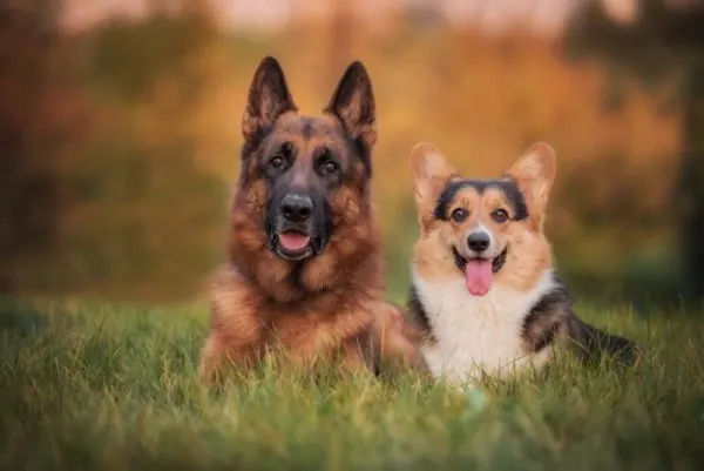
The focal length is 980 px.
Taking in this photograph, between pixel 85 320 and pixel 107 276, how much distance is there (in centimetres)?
346

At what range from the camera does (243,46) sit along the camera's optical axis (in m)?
9.14

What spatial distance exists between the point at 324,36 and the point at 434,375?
17.1 feet

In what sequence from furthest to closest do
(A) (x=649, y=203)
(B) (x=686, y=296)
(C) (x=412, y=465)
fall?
(A) (x=649, y=203), (B) (x=686, y=296), (C) (x=412, y=465)

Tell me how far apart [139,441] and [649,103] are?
21.5 feet

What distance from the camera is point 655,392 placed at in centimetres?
407

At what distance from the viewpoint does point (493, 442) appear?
3453 millimetres

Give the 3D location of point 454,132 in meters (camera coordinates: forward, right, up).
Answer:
(8.98, 0.95, 0.95)

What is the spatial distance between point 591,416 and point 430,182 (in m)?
1.50

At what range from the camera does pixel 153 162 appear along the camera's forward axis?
1012cm

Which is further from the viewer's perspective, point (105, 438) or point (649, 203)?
point (649, 203)

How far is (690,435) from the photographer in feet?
11.8

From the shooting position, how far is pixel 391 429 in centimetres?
358

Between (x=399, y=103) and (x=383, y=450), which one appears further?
(x=399, y=103)

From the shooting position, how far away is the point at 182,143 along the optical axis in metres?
9.89

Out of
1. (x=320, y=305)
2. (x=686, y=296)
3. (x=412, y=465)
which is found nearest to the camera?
(x=412, y=465)

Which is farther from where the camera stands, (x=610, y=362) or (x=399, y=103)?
(x=399, y=103)

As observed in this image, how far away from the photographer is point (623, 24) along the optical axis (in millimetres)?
8352

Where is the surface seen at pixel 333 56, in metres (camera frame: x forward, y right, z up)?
(8.81, -0.16, 1.61)

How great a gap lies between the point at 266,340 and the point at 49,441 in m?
1.14

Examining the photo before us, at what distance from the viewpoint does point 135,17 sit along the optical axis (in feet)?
32.0

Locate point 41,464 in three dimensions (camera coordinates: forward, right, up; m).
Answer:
(3.42, -1.09, -0.80)

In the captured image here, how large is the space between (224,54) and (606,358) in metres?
5.74
